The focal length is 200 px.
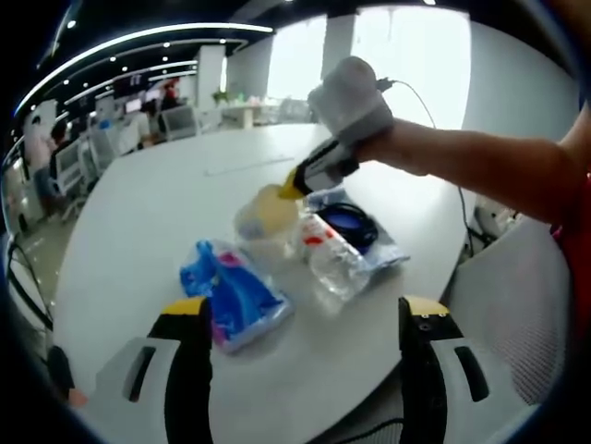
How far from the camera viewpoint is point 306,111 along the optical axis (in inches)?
103.31

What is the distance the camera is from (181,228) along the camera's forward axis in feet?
1.021

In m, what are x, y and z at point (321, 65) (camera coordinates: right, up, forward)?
(0.312, 2.585, 2.598)

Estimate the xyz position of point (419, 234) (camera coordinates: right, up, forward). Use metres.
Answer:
(0.248, -0.037, 0.365)

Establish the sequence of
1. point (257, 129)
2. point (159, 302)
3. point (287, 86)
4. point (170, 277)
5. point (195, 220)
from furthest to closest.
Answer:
point (287, 86) > point (257, 129) > point (195, 220) > point (170, 277) > point (159, 302)

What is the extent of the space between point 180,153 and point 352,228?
736 mm

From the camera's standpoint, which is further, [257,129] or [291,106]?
[291,106]

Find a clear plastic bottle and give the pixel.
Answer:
(331, 259)

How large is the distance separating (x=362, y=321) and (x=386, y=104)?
0.240 meters

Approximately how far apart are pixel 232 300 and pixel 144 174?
0.602 metres

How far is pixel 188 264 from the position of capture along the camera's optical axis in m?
0.251

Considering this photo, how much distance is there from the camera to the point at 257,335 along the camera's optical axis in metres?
0.180

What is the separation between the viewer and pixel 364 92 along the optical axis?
13.9 cm

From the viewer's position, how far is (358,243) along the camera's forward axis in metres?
0.310

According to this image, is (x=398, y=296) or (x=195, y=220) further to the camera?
(x=195, y=220)

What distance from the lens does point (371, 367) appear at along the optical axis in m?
0.158

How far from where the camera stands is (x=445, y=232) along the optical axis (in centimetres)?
37.8

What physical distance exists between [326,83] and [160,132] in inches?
102.87
